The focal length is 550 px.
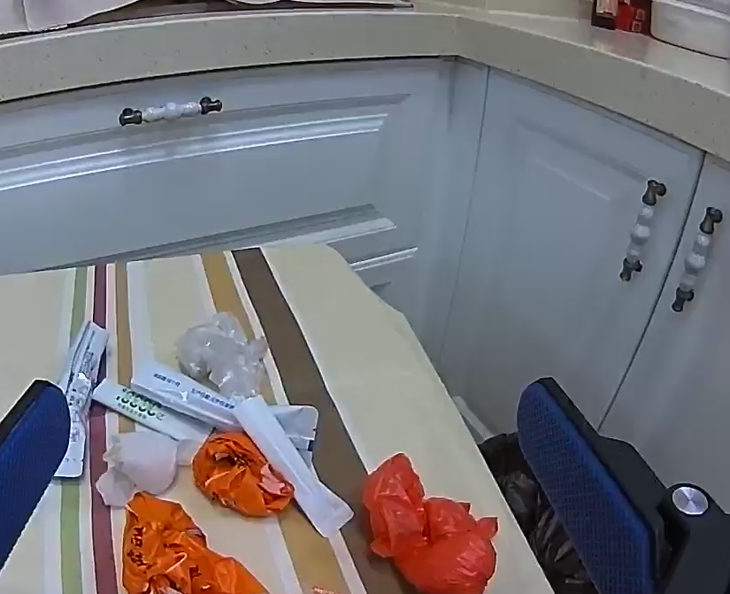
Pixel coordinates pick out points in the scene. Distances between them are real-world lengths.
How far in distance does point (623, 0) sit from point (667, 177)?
20.74 inches

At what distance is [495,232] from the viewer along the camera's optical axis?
77.9 centimetres

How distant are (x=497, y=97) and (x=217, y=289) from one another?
1.514 ft

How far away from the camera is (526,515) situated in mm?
619

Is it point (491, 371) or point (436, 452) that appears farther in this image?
point (491, 371)

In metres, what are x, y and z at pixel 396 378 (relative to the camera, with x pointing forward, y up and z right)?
(0.405, -0.061, 0.024)

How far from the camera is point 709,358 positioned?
0.51 m

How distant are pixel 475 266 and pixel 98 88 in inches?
23.24

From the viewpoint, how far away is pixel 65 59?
454 mm

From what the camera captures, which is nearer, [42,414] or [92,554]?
[42,414]

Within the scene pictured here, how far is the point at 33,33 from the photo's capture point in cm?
45.5

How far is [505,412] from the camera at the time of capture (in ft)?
2.81

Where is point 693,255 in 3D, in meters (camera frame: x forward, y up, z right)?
(0.478, 0.032, 0.332)

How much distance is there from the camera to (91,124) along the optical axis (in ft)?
1.71

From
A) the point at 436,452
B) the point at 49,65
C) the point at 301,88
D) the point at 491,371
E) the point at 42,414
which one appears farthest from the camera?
the point at 491,371

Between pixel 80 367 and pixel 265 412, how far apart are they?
5.53 inches

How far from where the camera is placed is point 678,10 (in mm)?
727

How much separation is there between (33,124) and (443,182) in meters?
0.59

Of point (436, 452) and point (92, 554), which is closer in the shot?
point (92, 554)

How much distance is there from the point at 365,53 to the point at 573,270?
378mm

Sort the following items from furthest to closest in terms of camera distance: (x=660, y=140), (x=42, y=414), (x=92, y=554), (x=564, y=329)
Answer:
(x=564, y=329)
(x=660, y=140)
(x=92, y=554)
(x=42, y=414)

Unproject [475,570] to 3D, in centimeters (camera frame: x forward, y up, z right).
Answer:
(23.5, -13.1, 5.6)

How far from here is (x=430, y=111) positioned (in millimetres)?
759
